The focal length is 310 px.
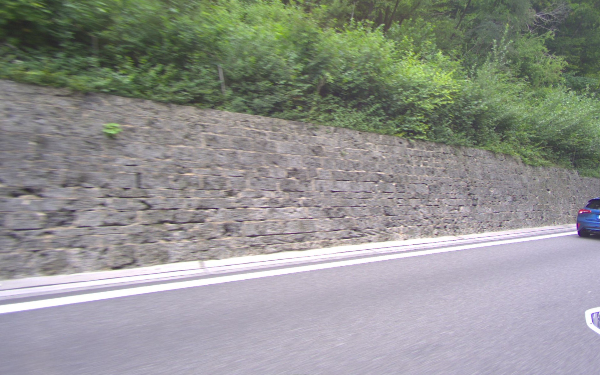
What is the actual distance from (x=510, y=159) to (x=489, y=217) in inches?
146

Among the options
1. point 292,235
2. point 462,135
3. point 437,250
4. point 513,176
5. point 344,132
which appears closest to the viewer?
point 292,235

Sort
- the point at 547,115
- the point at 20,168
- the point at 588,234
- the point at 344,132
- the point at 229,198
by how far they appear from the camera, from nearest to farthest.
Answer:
1. the point at 20,168
2. the point at 229,198
3. the point at 344,132
4. the point at 588,234
5. the point at 547,115

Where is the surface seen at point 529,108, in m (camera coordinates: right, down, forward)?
(10.40, -3.57, 14.11)

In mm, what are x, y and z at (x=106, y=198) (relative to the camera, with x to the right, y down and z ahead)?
(-3447, 149, 5424)

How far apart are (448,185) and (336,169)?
4.70 metres

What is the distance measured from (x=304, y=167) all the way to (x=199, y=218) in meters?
2.81

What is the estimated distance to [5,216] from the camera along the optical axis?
4652 mm

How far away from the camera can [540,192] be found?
13967mm

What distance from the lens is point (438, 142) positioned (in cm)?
1067

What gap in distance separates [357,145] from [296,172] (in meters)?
2.28

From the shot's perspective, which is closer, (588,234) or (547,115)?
(588,234)

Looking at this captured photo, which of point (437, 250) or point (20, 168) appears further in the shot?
point (437, 250)

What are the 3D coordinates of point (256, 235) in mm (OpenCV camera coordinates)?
(-974, 934, 6593)

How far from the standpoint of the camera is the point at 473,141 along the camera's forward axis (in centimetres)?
1228

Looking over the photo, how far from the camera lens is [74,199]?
5177 millimetres

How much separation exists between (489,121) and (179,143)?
40.4 ft

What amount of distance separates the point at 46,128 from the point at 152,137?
160cm

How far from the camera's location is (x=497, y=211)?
11695 millimetres

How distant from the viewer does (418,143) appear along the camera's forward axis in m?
10.2

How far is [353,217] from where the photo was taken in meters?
8.01

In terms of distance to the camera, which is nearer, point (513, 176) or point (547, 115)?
point (513, 176)

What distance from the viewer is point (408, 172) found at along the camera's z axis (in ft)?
31.4
